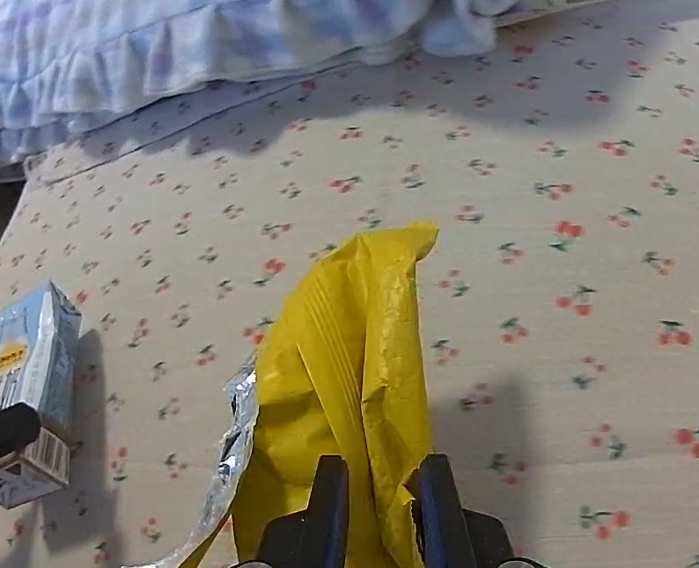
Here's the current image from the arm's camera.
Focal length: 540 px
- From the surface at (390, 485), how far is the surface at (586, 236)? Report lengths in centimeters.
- about 16.7 cm
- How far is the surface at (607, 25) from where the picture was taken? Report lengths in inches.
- about 12.4 in
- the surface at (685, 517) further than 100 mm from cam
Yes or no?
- yes
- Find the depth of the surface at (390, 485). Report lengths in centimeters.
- about 11.6 cm
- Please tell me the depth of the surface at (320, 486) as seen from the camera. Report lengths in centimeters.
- about 9.9 cm
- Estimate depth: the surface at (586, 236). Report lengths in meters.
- about 0.232 m
